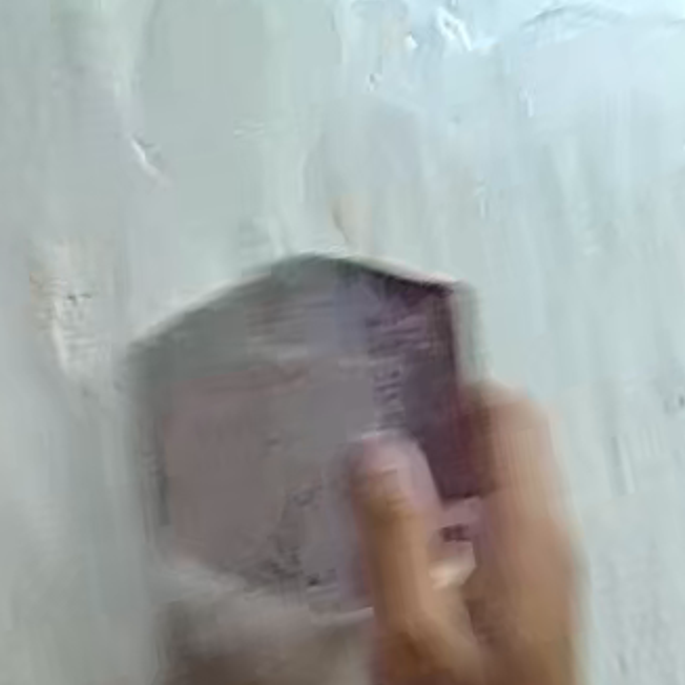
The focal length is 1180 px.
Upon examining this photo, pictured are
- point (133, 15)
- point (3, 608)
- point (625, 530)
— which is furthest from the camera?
point (625, 530)

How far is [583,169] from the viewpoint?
45.3 centimetres

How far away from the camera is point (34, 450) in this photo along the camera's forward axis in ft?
1.063

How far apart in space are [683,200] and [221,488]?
247mm

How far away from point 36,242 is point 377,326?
0.321 ft

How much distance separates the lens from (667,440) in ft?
1.543

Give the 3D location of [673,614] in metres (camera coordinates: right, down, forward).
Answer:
(0.131, 0.108, 0.465)

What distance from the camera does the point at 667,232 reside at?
481 mm

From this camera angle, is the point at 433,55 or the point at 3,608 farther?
the point at 433,55

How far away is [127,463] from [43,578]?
40 mm

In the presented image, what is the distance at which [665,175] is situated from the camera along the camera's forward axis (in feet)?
1.580

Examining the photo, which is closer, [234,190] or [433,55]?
[234,190]

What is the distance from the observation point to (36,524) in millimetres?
323

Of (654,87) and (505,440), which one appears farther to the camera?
(654,87)

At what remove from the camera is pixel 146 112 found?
13.82 inches

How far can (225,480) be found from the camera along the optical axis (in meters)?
0.340

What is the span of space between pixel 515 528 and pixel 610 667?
6.27 inches

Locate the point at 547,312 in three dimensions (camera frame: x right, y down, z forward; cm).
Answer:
(7.5, -1.1, 44.0)

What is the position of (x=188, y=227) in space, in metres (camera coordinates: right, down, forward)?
(-0.046, -0.034, 0.354)

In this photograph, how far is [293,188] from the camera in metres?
0.379

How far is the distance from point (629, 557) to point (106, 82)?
0.866 ft

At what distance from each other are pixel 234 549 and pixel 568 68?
229mm

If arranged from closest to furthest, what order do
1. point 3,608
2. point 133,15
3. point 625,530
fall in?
1. point 3,608
2. point 133,15
3. point 625,530
